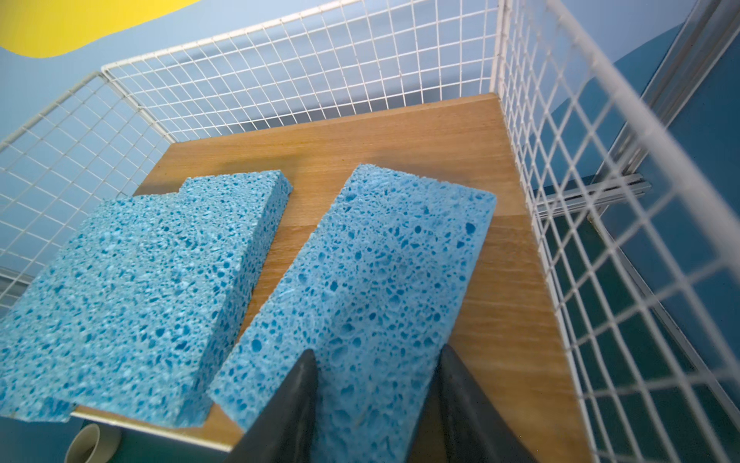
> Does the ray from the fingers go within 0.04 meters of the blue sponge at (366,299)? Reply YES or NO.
YES
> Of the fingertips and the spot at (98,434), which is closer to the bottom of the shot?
the spot at (98,434)
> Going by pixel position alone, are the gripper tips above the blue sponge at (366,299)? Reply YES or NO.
NO
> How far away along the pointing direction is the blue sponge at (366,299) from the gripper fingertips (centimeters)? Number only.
1.7
